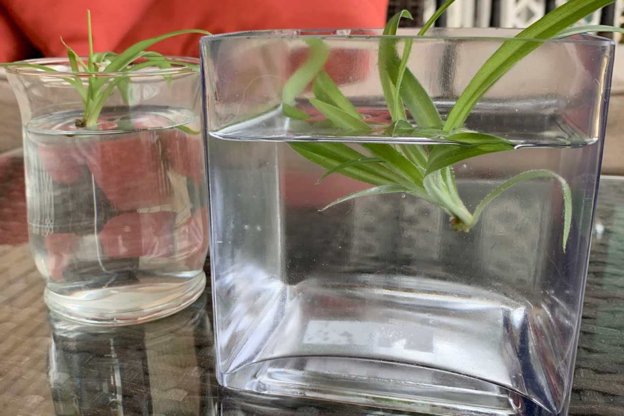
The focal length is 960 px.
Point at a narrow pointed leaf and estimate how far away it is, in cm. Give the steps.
Position in the image: (346, 155)
Opposite edges: (290, 143), (400, 179)
Apparent size = sqrt((400 - 290)**2 + (179 - 143)**2) = 116 px
True size ~ 4.3 cm
Depth = focal length * true size / apparent size = 960 * 4.3 / 116 = 35.6 cm
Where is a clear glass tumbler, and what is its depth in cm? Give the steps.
Position in the image: (114, 189)
Opposite edges: (99, 73), (133, 322)
Apparent size = sqrt((133 - 99)**2 + (322 - 73)**2) = 251 px
True size ~ 10.9 cm
Depth = focal length * true size / apparent size = 960 * 10.9 / 251 = 41.7 cm
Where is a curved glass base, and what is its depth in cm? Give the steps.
Position in the image: (127, 301)
Opposite edges: (52, 310), (202, 291)
Apparent size = sqrt((202 - 52)**2 + (310 - 291)**2) = 151 px
True size ~ 6.7 cm
Depth = focal length * true size / apparent size = 960 * 6.7 / 151 = 42.6 cm
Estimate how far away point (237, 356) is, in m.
0.376
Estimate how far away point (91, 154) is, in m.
0.408
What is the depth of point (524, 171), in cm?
34.4
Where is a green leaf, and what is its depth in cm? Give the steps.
Position in the image: (406, 84)
Opposite edges: (386, 25), (423, 127)
Apparent size = sqrt((423 - 386)**2 + (127 - 25)**2) = 109 px
True size ~ 3.8 cm
Depth = focal length * true size / apparent size = 960 * 3.8 / 109 = 33.5 cm
